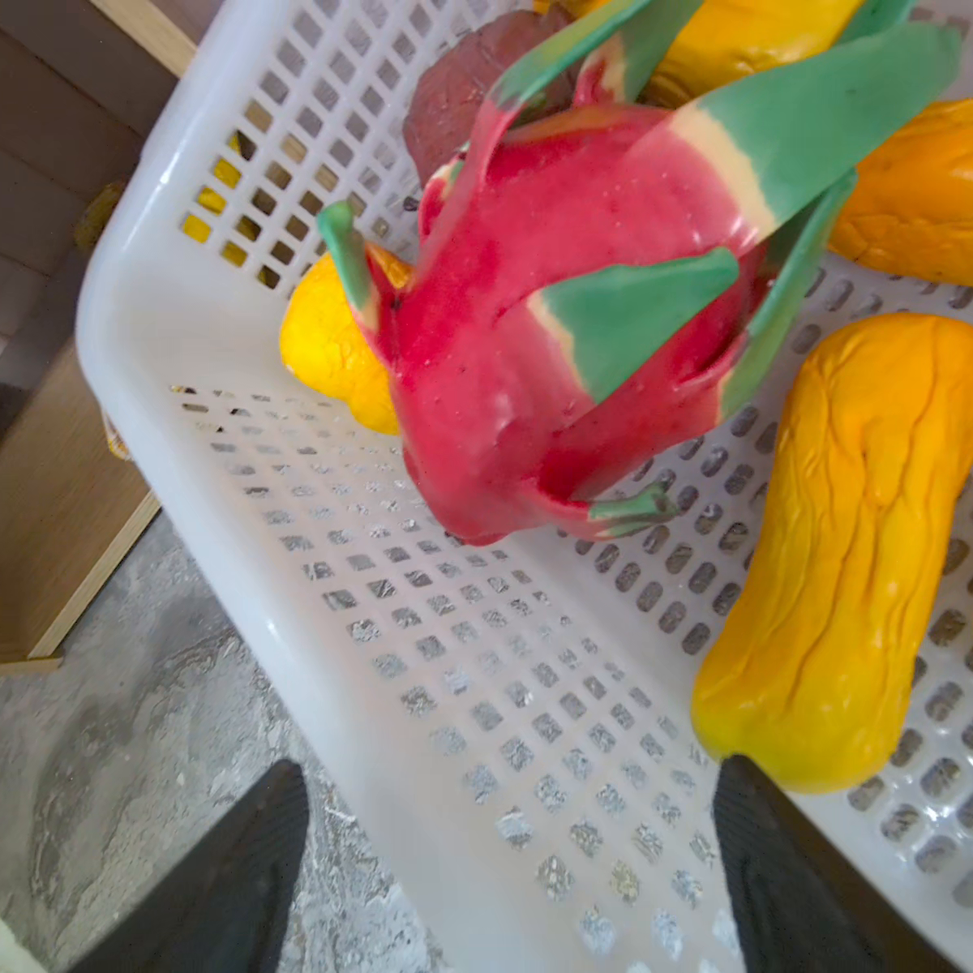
**Hey, if I nudge the gripper 0.02 metres forward, are the fingertips going to end up past the red-and-green toy dragon fruit at <551, 337>? Format: JSON**
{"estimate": false}

**Tell me if the gripper is on the right or left side of the white perforated plastic basket at <105, 337> as shown in the photo. Format: JSON**
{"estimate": "right"}

**If a person carried the red-and-green toy dragon fruit at <551, 337> to the white perforated plastic basket at <105, 337>, would they be moving it farther from the camera or closer to the camera? Format: JSON**
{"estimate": "farther"}

**which way does the red-and-green toy dragon fruit at <551, 337> need to move to get to the white perforated plastic basket at <105, 337>? left or right? Format: JSON**
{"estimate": "left"}

**Should the gripper go down or up in the frame to narrow its gap to the white perforated plastic basket at <105, 337>? Format: JSON**
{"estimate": "up"}

